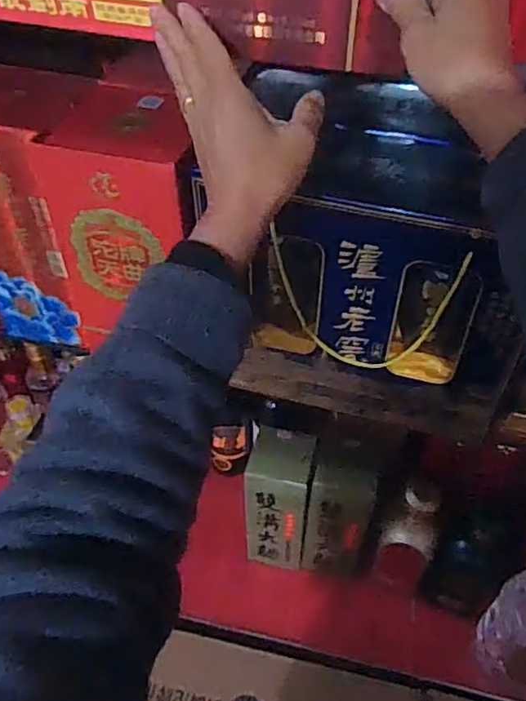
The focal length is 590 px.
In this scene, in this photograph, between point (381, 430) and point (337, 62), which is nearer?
point (337, 62)

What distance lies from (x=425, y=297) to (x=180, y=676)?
607 millimetres

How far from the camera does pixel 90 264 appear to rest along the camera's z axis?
0.59 m

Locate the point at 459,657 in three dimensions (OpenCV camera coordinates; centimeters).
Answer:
(27.8, 43.4, 80.9)

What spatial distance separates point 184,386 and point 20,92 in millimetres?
411

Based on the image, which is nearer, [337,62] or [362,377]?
[337,62]

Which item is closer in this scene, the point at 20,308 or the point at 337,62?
the point at 337,62

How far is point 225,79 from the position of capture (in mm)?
367

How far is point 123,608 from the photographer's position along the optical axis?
25.7 centimetres

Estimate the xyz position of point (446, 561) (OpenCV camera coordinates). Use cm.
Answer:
(26.0, 29.7, 81.0)

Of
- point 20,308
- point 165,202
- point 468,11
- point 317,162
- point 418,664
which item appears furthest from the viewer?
point 418,664

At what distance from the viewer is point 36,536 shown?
270 millimetres

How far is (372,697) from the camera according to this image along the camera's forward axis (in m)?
0.79

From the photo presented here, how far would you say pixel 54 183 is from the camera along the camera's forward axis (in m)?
0.54

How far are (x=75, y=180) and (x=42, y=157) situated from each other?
0.112 ft

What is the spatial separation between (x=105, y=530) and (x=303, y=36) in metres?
0.33

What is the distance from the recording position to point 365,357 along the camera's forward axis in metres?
0.59

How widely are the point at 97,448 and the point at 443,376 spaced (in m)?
0.40

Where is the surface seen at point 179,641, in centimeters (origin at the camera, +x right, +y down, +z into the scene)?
(-11.2, 39.9, 81.5)

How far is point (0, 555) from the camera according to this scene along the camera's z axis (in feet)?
0.88

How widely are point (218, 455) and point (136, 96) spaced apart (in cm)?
58.9

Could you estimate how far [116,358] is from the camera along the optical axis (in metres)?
0.31

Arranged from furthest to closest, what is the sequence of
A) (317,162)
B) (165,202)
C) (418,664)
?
(418,664)
(317,162)
(165,202)
